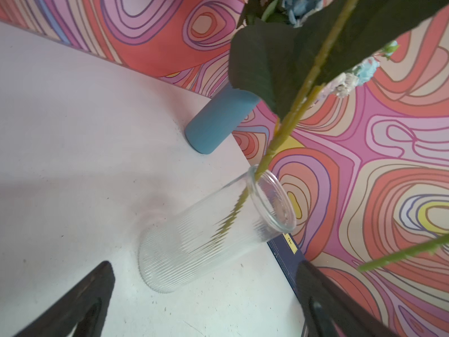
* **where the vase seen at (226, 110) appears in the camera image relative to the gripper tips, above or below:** Above.
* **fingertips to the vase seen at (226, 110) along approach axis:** 373 mm.
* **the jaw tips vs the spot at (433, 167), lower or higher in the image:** Lower.
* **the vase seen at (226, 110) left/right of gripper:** Right.
